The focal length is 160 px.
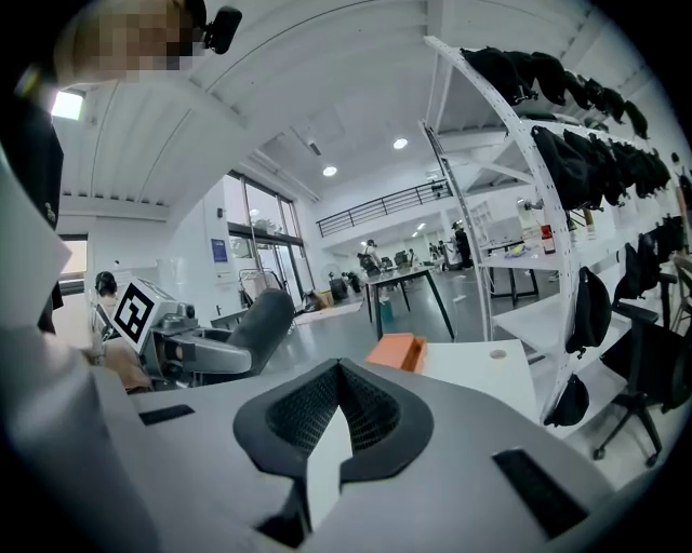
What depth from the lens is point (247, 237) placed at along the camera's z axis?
12.357ft

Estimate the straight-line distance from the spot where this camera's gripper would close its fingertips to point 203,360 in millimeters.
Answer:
134

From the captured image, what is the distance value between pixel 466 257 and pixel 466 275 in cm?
125.1

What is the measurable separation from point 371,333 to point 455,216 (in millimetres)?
5083

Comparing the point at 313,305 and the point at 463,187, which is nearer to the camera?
the point at 463,187

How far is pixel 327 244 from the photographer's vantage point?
19.086 ft

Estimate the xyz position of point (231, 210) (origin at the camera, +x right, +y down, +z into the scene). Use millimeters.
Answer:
(-2685, -1618, 3369)

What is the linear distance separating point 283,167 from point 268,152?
738mm

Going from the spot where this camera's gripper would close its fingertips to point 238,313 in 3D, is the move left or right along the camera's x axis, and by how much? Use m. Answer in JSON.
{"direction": "left", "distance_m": 1.906}

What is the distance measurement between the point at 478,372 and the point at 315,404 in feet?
1.868

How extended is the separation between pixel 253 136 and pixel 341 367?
1.879m

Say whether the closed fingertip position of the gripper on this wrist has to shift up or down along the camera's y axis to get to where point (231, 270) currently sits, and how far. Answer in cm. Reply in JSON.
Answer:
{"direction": "up", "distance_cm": 17.2}

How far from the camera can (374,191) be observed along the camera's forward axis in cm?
530.3

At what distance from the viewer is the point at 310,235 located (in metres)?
5.883

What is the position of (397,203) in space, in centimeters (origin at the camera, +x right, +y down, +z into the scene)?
(186.8, -250.3, 516.9)

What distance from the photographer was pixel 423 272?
4.638 feet

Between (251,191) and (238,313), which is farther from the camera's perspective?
(251,191)

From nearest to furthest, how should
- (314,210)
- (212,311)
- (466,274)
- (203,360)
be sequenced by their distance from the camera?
(203,360)
(212,311)
(466,274)
(314,210)

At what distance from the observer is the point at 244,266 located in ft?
11.276

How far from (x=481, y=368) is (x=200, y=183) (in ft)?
8.720

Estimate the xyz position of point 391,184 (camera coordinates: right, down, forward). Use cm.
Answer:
(171.3, -322.5, 512.5)

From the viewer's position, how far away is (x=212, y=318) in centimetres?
221.3

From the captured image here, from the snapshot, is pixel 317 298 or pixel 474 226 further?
pixel 317 298

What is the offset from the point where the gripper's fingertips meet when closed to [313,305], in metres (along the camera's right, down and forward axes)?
(-0.946, 0.865, 5.052)

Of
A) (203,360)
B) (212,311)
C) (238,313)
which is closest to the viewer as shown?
(203,360)

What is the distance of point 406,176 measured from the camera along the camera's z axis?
4.971 metres

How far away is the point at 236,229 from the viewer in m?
3.370
